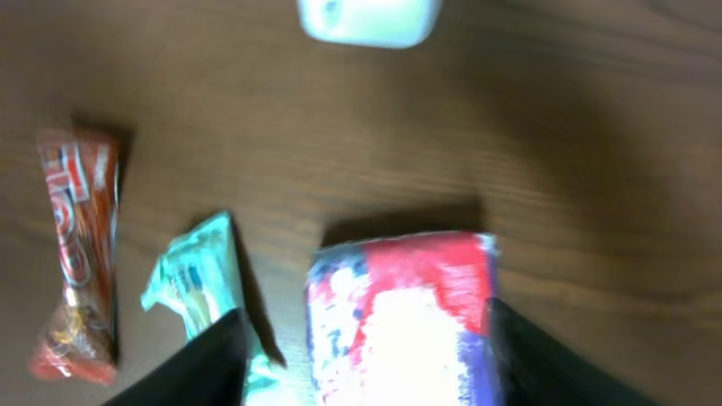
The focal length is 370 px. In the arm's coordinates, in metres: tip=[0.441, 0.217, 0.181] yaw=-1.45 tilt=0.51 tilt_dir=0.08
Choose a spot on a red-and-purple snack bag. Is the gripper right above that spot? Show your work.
Red-and-purple snack bag: at (399, 291)
Going straight down, the gripper lands at: (354, 277)
Error right in the picture: about 0.027 m
Error up in the picture: about -0.008 m
Picture right, in the arm's axes = (cos(yaw), sin(yaw)) = (cos(-1.45), sin(-1.45)) = (0.121, -0.993)
Picture up, in the arm's axes = (-sin(yaw), cos(yaw)) = (0.993, 0.121)
Move = error right * picture right + error up * picture up = 0.027 * (0.121, -0.993) + (-0.008) * (0.993, 0.121) = (-0.005, -0.028) m
Goal = tip + move = (0.441, 0.217) + (-0.005, -0.028) = (0.436, 0.189) m
Distance to move = sqrt((-0.005)^2 + (-0.028)^2) = 0.028 m
Lined up (within 0.02 m)? 0.028 >= 0.02, so no
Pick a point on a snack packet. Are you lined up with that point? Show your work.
Snack packet: at (79, 152)
Going straight down, the gripper lands at: (354, 277)
Error right in the picture: about -0.191 m
Error up in the picture: about 0.081 m
Picture right, in the arm's axes = (cos(yaw), sin(yaw)) = (cos(-1.45), sin(-1.45)) = (0.121, -0.993)
Picture up, in the arm's axes = (-sin(yaw), cos(yaw)) = (0.993, 0.121)
Move = error right * picture right + error up * picture up = -0.191 * (0.121, -0.993) + 0.081 * (0.993, 0.121) = (0.057, 0.199) m
Goal = tip + move = (0.441, 0.217) + (0.057, 0.199) = (0.498, 0.416) m
Distance to move = sqrt(0.057^2 + 0.199^2) = 0.207 m
Lined up (within 0.02 m)? 0.207 >= 0.02, so no
